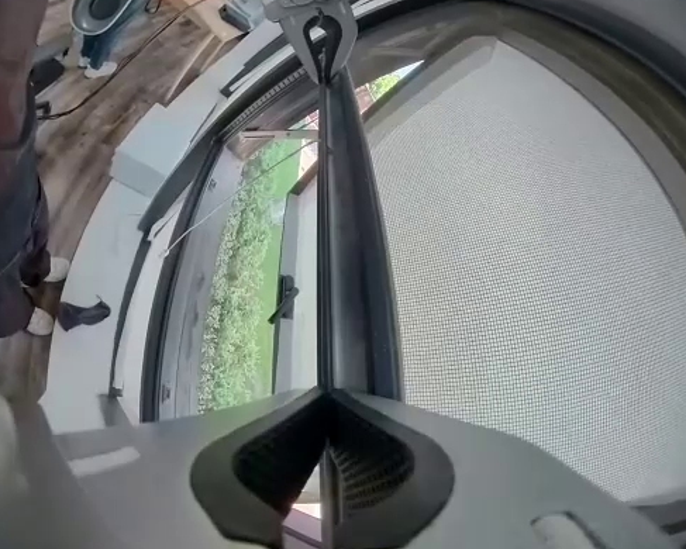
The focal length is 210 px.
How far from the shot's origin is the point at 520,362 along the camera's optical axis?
18.9cm

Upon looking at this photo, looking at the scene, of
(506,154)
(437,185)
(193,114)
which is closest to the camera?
(506,154)

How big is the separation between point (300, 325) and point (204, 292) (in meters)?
0.254

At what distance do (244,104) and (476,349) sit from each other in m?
0.719

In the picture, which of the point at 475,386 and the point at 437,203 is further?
the point at 437,203

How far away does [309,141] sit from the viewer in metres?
0.585

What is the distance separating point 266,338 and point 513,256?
0.557m

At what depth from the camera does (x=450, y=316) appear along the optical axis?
26.9cm

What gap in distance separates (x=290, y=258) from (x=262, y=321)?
0.689ft

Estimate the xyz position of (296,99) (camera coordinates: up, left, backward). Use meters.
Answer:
(0.450, 0.111, -0.453)

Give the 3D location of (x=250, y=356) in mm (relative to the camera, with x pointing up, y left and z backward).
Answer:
(-220, 248, -513)

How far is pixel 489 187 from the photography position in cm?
26.7

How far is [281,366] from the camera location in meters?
0.511

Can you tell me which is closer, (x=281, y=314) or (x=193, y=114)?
(x=281, y=314)

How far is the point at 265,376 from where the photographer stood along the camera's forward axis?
50.1cm

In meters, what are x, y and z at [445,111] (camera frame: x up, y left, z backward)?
(0.326, -0.208, -0.350)

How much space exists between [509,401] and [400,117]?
1.893 feet

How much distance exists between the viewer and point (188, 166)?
24.26 inches

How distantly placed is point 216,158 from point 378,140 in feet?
1.453

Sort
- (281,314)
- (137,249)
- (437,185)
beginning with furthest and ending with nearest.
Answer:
(137,249) → (281,314) → (437,185)

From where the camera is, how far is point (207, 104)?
108.1cm

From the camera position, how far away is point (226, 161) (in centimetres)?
53.9

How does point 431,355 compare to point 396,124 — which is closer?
point 431,355
